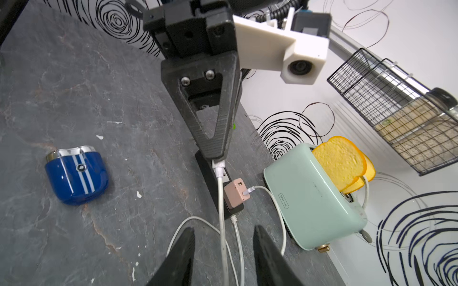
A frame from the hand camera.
Counting only the direction the gripper points, the pinkish cube adapter is ahead of the jaw tips by 16.8 centimetres.
In camera coordinates, the electric shaver has a depth of 20.0 centimetres.
The lateral offset of the pinkish cube adapter from the gripper fingertips is 1.6 centimetres to the right.
